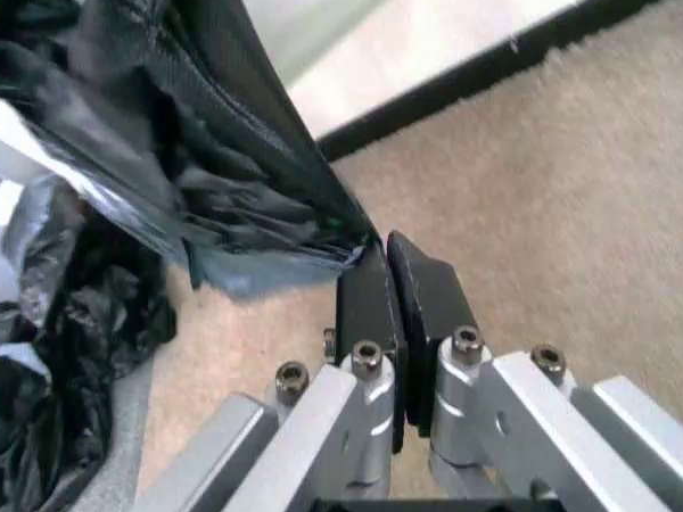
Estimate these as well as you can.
The Euclidean distance from the surface at (284, 59) to the surface at (560, 60) measures three hundred ninety-five millimetres.
Looking at the surface at (623, 296) and the surface at (34, 470), the one further back is the surface at (34, 470).
In this photo, of the surface at (666, 353) and the surface at (85, 355), the one closer to the camera is the surface at (666, 353).
distance from the surface at (623, 296) to the surface at (666, 353) is roughly fifty-seven millimetres
